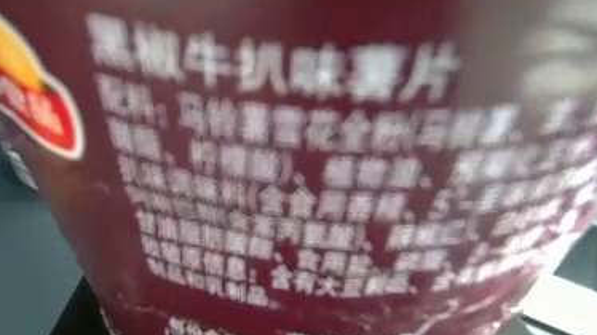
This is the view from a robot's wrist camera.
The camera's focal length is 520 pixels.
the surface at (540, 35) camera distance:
0.037 meters
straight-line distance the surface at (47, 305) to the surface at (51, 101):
0.287 meters
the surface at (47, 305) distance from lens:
0.284 meters
